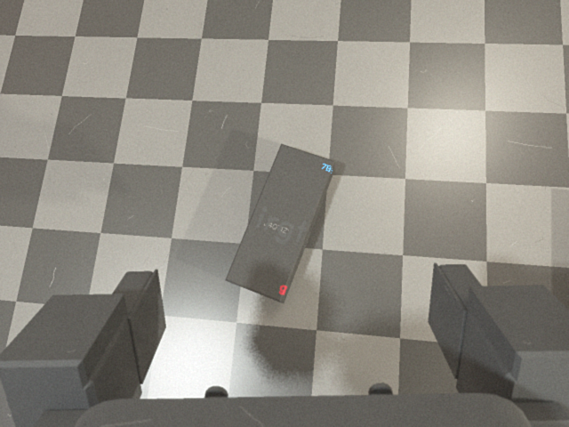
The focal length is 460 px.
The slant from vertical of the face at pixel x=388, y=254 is 90 deg.
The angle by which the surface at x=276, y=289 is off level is 0 deg.
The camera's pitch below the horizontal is 75 deg.
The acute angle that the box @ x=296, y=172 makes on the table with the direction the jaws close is 68 deg.
